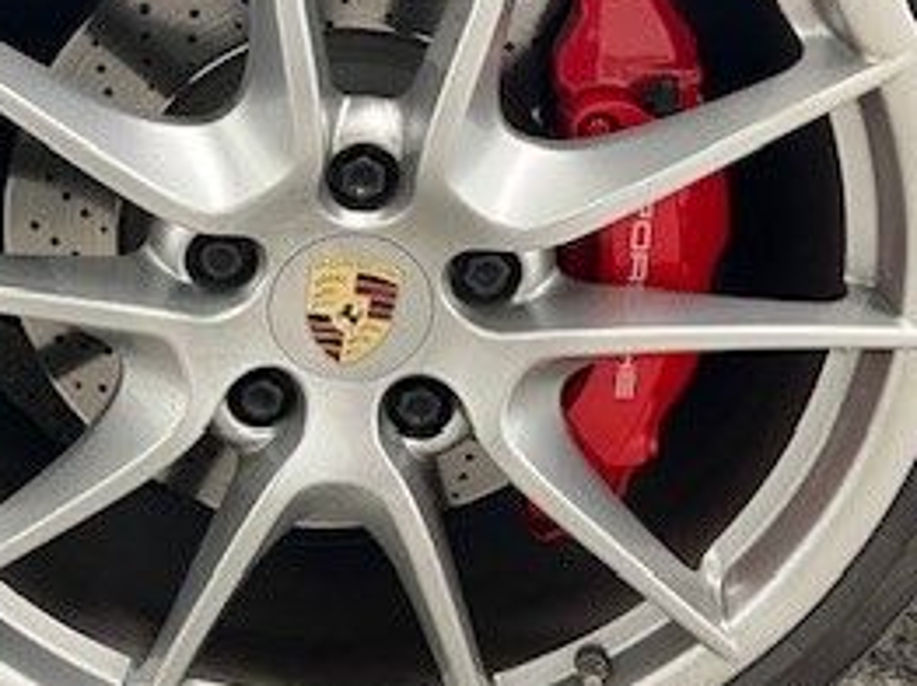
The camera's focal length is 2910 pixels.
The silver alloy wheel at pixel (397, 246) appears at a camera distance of 1.32 m.
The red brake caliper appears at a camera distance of 1.44 m.
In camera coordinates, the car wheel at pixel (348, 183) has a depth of 1.32 m.
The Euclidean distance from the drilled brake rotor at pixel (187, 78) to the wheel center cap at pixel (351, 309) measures 0.20 m.
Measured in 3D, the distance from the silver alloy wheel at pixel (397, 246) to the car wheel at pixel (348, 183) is 0.04 m.
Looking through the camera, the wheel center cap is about 1.34 m away.
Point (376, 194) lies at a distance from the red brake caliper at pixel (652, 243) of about 0.18 m.
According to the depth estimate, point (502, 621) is 1.48 m from the camera.
